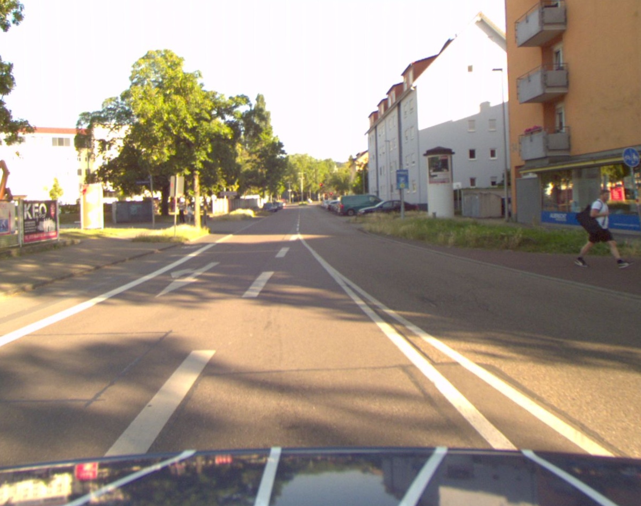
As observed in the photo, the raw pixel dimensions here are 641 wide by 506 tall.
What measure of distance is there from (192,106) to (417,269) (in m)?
15.2

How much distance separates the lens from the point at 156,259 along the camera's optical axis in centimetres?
1566

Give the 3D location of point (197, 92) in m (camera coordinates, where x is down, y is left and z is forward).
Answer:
(-8.19, 6.46, 23.85)

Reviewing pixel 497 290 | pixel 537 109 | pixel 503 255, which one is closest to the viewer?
pixel 497 290

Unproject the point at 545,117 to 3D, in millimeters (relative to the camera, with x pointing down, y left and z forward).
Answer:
(-6543, -10512, 23940)

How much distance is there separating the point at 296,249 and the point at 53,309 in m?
9.51

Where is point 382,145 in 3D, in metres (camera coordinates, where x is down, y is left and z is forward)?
(-15.31, -8.23, 69.18)

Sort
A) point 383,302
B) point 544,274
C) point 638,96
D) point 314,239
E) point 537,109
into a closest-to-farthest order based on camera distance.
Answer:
point 383,302
point 544,274
point 638,96
point 314,239
point 537,109

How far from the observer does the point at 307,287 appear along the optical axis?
980 centimetres

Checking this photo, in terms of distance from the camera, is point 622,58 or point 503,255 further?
point 622,58

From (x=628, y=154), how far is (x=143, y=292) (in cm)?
1468

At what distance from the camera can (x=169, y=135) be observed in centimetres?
2667

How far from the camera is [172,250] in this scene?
1898cm

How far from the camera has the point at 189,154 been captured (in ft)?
81.4

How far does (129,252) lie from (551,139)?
1812 centimetres

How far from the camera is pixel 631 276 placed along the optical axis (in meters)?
10.8

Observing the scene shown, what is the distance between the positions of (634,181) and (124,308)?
593 inches

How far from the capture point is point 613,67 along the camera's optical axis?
18686 mm

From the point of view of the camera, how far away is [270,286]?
32.5 ft

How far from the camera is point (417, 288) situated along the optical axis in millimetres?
9648

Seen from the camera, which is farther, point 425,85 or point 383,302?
point 425,85

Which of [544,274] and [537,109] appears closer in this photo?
[544,274]

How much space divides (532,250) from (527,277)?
155 inches
